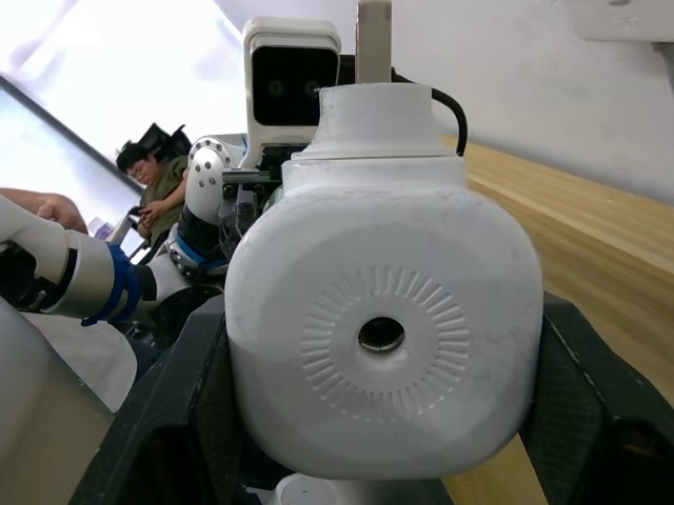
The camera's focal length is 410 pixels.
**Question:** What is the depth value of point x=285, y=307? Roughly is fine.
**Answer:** About 7 cm.

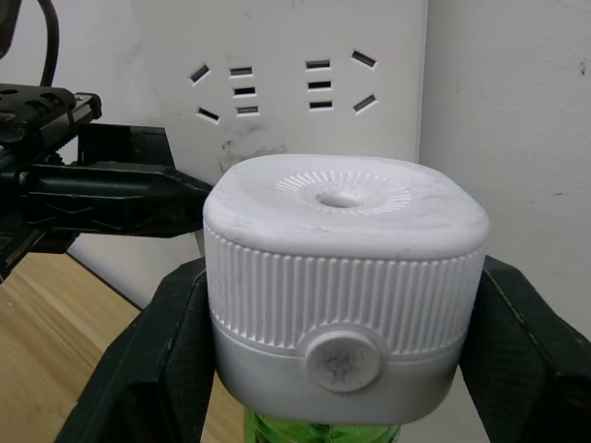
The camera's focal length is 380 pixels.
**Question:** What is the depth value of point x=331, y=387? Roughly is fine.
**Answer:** About 7 cm.

